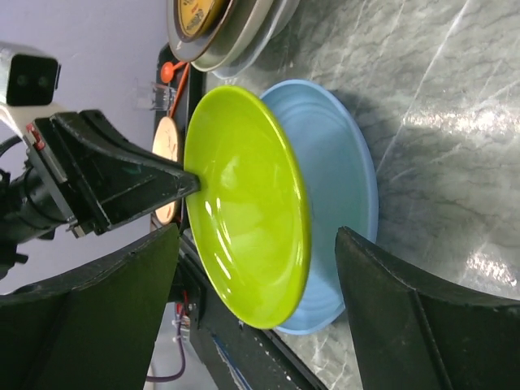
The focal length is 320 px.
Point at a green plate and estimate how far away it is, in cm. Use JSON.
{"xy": [249, 215], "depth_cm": 22.5}
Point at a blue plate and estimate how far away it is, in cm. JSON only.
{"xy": [326, 137], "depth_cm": 24.5}
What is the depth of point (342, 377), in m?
0.234
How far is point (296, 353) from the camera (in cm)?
28.2
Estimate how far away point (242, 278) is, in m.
0.229
